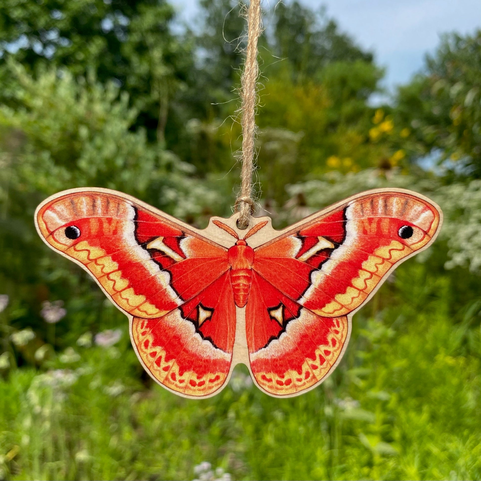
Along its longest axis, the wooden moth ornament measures 4 in.
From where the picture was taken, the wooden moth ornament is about 6 in away.
